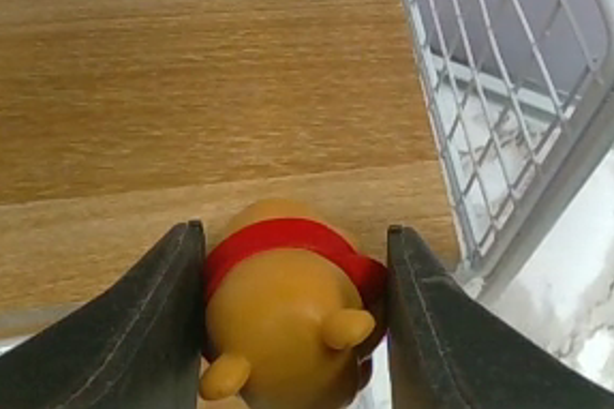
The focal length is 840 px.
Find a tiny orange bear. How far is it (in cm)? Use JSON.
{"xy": [292, 290], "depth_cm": 11.3}
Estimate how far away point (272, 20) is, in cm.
18.9
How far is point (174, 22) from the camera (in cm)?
18.7
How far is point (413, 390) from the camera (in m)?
0.092
